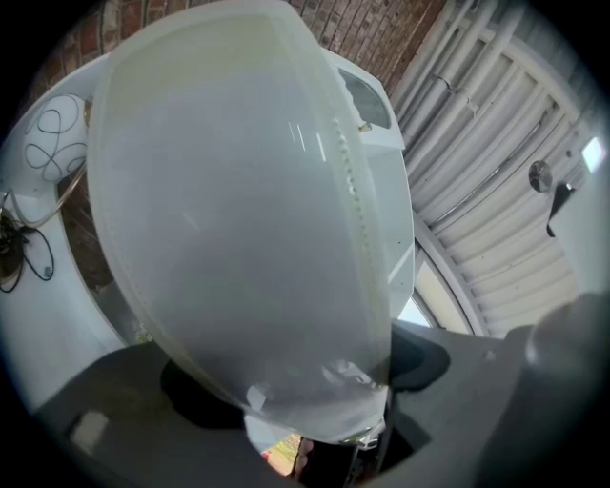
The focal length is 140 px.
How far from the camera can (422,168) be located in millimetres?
1049

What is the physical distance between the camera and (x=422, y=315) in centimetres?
126.3

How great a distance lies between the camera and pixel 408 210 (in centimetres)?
50.8

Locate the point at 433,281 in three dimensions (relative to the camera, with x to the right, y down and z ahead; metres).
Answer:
(1.246, 0.357, 1.137)

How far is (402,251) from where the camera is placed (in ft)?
1.694

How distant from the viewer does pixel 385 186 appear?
0.537 m

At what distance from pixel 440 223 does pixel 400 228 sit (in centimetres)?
108.7

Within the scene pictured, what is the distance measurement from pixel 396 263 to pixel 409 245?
15.0 centimetres

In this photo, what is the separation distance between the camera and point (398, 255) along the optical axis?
1.627 ft

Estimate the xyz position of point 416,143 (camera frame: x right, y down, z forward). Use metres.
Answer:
(0.779, -0.737, 0.755)

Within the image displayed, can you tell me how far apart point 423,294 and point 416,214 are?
34.24 inches

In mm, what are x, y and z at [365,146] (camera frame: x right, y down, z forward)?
(141, -242, 294)

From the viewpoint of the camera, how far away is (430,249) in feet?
3.759

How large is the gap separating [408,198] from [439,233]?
1171mm

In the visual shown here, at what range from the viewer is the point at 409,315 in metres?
1.242

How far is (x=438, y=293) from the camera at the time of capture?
1.116m
